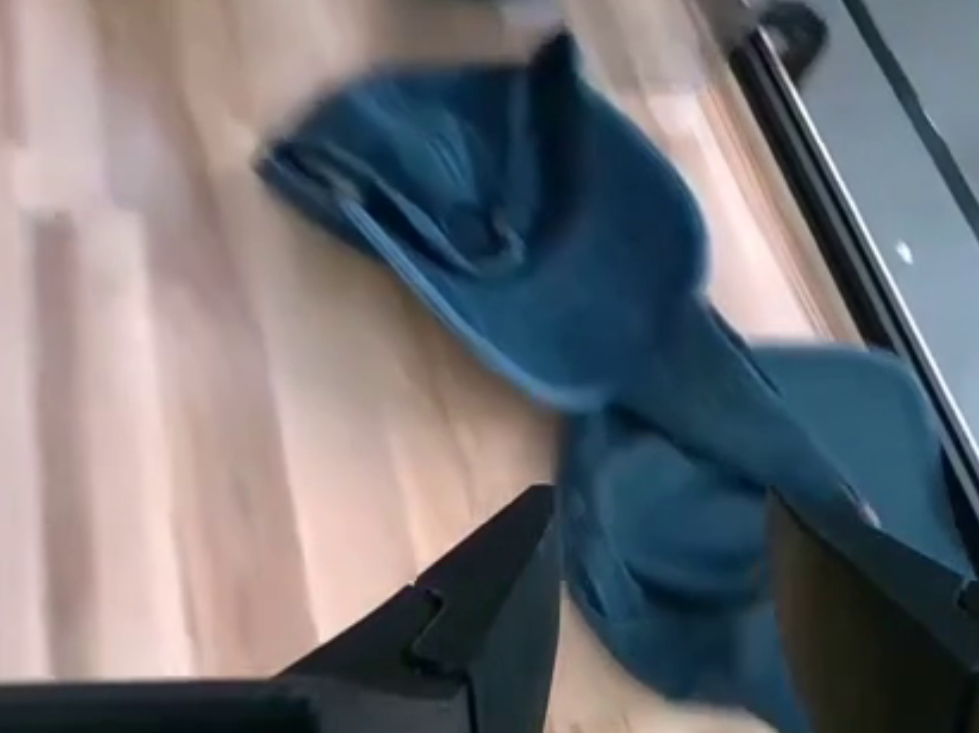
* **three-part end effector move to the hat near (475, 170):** Left by 7.8 centimetres / up by 2.0 centimetres / forward by 31.3 centimetres
